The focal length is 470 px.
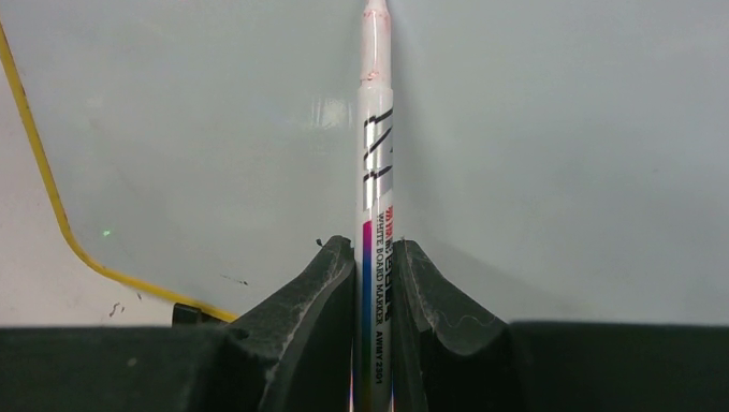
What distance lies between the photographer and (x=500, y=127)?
0.452ft

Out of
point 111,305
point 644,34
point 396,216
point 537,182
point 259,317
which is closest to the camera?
point 259,317

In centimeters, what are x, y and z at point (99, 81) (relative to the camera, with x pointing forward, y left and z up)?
(18.6, 10.5, 5.0)

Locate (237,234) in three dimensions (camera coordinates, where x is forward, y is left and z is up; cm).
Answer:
(20.4, 5.5, -1.2)

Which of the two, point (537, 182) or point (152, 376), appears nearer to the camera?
point (152, 376)

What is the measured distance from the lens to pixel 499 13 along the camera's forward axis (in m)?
0.122

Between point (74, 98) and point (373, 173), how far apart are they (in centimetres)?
14.8

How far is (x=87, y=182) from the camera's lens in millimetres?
221

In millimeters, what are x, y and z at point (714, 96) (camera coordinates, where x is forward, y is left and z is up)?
(113, -89, 28)

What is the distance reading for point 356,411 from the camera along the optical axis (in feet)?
0.376

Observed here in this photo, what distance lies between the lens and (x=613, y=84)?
0.395ft

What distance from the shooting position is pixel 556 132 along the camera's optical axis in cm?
13.3

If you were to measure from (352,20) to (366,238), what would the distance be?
66 millimetres

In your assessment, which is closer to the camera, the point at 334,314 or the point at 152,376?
the point at 152,376

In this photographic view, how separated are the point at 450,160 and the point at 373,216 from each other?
1.66 inches

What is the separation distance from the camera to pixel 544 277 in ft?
0.525

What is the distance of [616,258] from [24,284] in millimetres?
320

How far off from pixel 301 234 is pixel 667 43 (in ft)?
0.456

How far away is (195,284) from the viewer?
0.766ft

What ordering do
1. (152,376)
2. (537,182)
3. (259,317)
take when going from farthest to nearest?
(537,182) > (259,317) > (152,376)

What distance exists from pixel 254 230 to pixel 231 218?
12 mm

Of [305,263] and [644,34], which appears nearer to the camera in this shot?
[644,34]

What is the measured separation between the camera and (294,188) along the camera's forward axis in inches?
7.06
